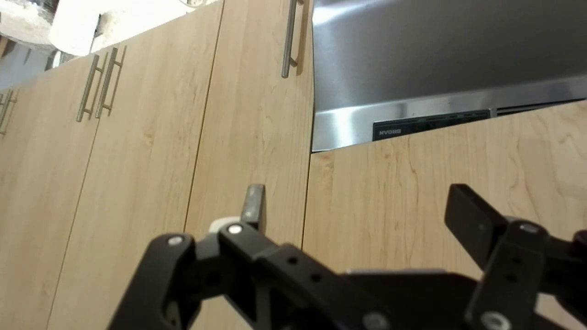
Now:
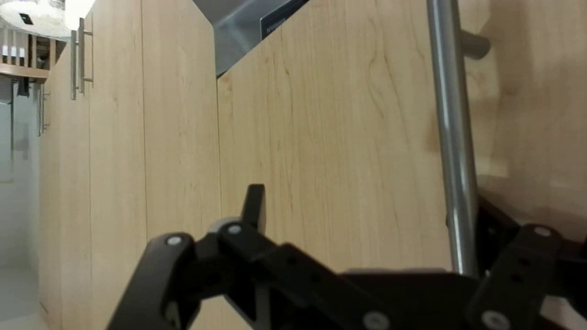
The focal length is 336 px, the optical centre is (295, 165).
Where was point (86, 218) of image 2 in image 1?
[60, 247]
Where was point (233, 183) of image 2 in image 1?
[320, 245]
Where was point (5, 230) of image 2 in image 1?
out of view
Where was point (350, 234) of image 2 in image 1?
hidden
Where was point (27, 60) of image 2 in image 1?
out of view
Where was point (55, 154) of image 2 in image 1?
[11, 167]
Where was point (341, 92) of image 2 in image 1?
hidden
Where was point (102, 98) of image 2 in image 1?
[125, 129]
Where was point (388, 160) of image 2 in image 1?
hidden
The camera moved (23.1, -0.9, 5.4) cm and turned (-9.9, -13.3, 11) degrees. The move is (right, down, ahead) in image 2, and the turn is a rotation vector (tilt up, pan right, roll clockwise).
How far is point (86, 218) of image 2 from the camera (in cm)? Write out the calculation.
Match in image 1: (60, 247)
Lens distortion: small
Corrected for the turn = (60, 247) rotated by (9.9, 13.3, -11) degrees = (178, 212)
Shift in x = 178 - 86 = 92 px
Pixels from centre = 178 - 295 = -117 px
Depth = (focal length * move right - pixels from centre * move ahead) / shift = (336 * 23.1 - (-117) * 5.4) / 92 = (7761.6 - (-631.8)) / 92 = 8393.4 / 92 = 91.2 cm
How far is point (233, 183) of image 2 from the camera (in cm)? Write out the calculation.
Match in image 1: (320, 245)
Lens distortion: small
Corrected for the turn = (320, 245) rotated by (9.9, 13.3, -11) degrees = (409, 174)
Shift in x = 409 - 233 = 176 px
Pixels from centre = 409 - 295 = 114 px
Depth = (focal length * move right - pixels from centre * move ahead) / shift = (336 * 23.1 - 114 * 5.4) / 176 = (7761.6 - 615.6) / 176 = 7146 / 176 = 40.6 cm
